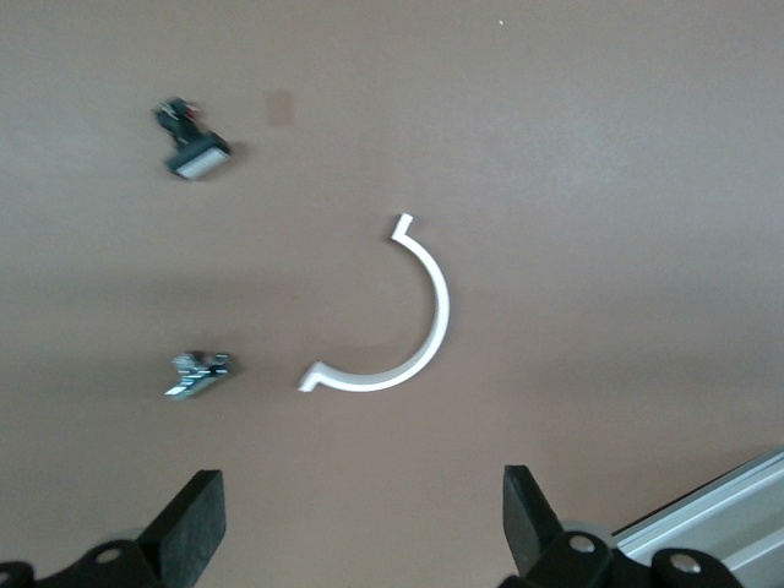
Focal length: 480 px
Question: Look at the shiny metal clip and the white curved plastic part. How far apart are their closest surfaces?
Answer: around 7 centimeters

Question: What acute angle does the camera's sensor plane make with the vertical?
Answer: around 79°

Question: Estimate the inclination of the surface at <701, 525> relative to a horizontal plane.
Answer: around 10°

